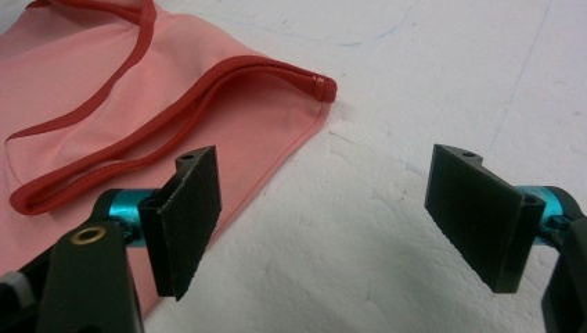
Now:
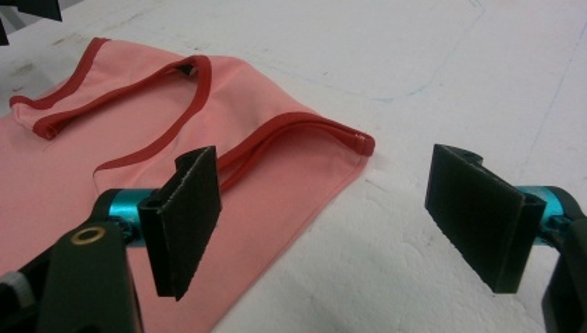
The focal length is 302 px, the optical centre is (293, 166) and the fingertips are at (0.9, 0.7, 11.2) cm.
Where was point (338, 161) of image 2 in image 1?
[297, 113]
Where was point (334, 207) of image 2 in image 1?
[292, 164]
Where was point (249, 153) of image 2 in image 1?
[192, 107]
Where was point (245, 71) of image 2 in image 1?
[192, 20]
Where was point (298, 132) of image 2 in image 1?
[247, 79]
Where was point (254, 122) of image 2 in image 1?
[196, 71]
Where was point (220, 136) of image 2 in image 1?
[161, 92]
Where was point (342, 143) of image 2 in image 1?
[299, 90]
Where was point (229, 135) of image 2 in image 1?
[170, 90]
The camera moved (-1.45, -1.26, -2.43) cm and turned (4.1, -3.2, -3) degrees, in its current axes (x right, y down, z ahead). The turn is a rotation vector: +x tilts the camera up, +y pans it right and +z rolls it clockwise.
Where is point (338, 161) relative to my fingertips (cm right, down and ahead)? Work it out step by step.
Match in image 1: (297, 113)
Lens distortion: small
Corrected for the turn = (297, 113) rotated by (-4.1, 3.2, 3) degrees = (316, 136)
Shift in y = 136 - 161 = -25 px
Pixels from centre = 136 - 166 = -30 px
Depth = (focal length * move down - pixels from centre * move ahead) / shift = (302 * (-1.26) - (-30) * (-2.43)) / (-25) = (-380.52 - 72.9) / (-25) = -453.42 / (-25) = 18.1 cm
Right of the camera = (x - centre x) * depth / focal length = (338 - 293) * 18.1 / 302 = 2.7 cm
Down from the camera = (y - centre y) * depth / focal length = (161 - 166) * 18.1 / 302 = -0.3 cm
Offset = (right, down, depth) - fingertips = (2.7, -0.3, 18.1) - (0.9, 0.7, 11.2) = (1.8, -1.0, 6.9) cm
Between the fingers? no
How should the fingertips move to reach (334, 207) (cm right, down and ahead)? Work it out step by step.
Match in image 1: (292, 164)
Lens distortion: small
Corrected for the turn = (292, 164) rotated by (-4.1, 3.2, 3) degrees = (308, 186)
Shift in x = 308 - 334 = -26 px
Pixels from centre = 308 - 293 = 15 px
Depth = (focal length * move right - pixels from centre * move ahead) / shift = (302 * (-1.45) - 15 * (-2.43)) / (-26) = (-437.9 - (-36.45)) / (-26) = -401.45 / (-26) = 15.4 cm
Right of the camera = (x - centre x) * depth / focal length = (334 - 293) * 15.4 / 302 = 2.1 cm
Down from the camera = (y - centre y) * depth / focal length = (207 - 166) * 15.4 / 302 = 2.1 cm
Offset = (right, down, depth) - fingertips = (2.1, 2.1, 15.4) - (0.9, 0.7, 11.2) = (1.2, 1.4, 4.2) cm
Between the fingers? no
